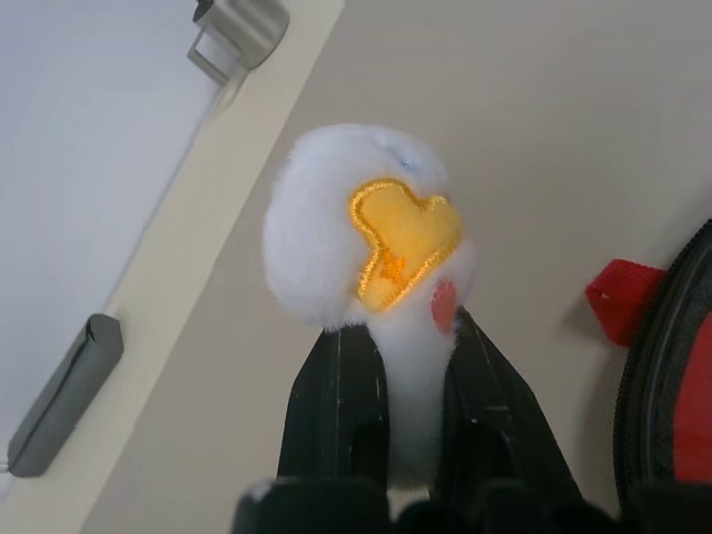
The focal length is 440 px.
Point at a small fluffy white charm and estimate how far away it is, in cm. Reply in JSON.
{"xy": [367, 245], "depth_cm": 7.6}
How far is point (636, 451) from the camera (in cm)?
11.4
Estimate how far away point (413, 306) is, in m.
0.07
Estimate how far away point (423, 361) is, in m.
0.07
